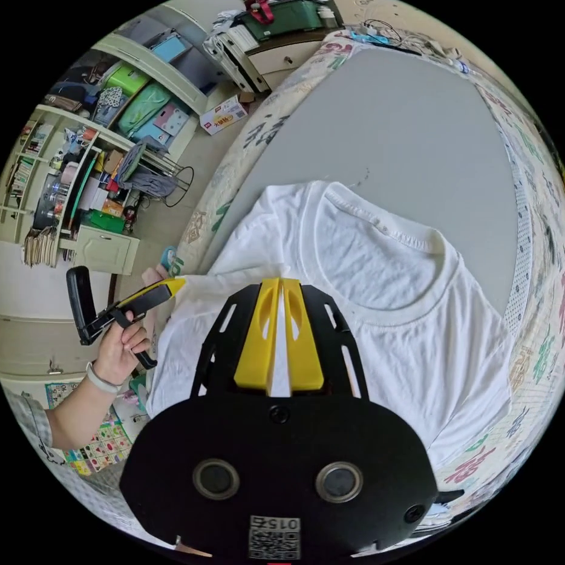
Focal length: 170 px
Query: hey which is further back, pixel x=243, y=241 or pixel x=356, y=312
Result: pixel x=243, y=241
Query: hey which is further back, pixel x=205, y=206 or pixel x=319, y=175
Result: pixel x=205, y=206
Query: hey which is further back, pixel x=400, y=241 or pixel x=220, y=143
Result: pixel x=220, y=143
Query: Please tell me the depth of pixel x=150, y=273 as seen from the camera. (in inches) Round it. Digits only.
Result: 22
Query: Judging from the image, how far is pixel x=220, y=143 from pixel x=400, y=241 (inches)? Round it. Digits only.
Result: 61
Query: From pixel x=205, y=206, how far is pixel x=356, y=312 (inches)? Round it. Digits only.
Result: 14
